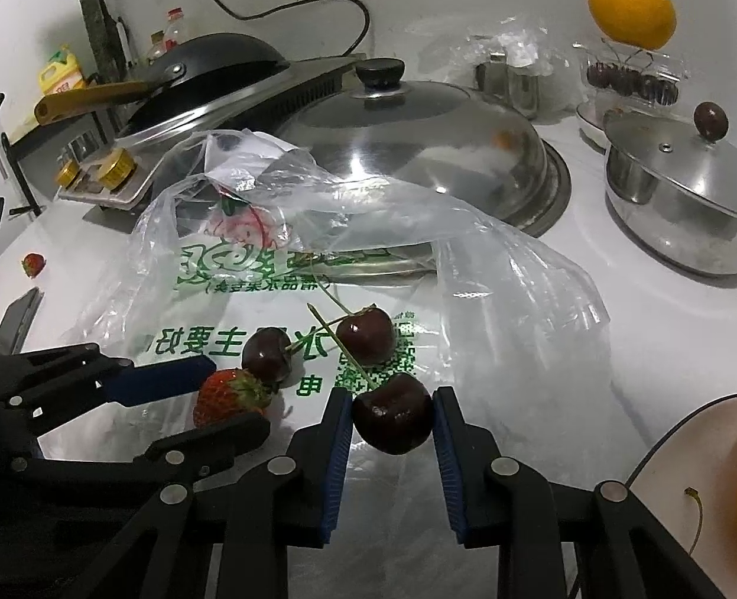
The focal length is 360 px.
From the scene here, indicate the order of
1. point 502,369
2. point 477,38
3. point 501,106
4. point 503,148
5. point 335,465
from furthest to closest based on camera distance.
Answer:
point 477,38 > point 501,106 > point 503,148 > point 502,369 > point 335,465

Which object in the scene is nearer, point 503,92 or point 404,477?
point 404,477

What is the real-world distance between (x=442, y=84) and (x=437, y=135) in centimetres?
11.7

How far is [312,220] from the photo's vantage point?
0.196 metres

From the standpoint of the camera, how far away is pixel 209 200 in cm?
23.0

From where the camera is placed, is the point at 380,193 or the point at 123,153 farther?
the point at 123,153

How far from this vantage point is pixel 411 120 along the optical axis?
0.245 m

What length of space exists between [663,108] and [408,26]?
0.389 m

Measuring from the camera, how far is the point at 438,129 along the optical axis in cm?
23.8

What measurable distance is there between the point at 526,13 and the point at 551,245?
384mm

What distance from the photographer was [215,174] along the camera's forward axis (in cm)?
21.5

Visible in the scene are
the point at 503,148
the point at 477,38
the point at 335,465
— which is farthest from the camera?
the point at 477,38

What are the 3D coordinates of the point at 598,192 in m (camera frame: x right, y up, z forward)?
(0.196, 0.093, 0.257)

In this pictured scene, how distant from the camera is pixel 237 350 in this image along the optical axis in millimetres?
200

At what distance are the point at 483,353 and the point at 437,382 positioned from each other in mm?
43

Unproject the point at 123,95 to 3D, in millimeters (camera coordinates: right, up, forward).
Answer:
(-300, 244, 314)

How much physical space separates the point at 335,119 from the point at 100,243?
0.320 metres

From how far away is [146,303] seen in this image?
0.755ft

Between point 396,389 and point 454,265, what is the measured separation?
0.057 m

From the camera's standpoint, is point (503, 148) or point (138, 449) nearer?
point (138, 449)

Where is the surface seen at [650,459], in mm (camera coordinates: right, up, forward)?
(95, -55, 87)

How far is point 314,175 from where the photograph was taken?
195 millimetres

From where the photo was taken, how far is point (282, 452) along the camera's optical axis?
0.152 m
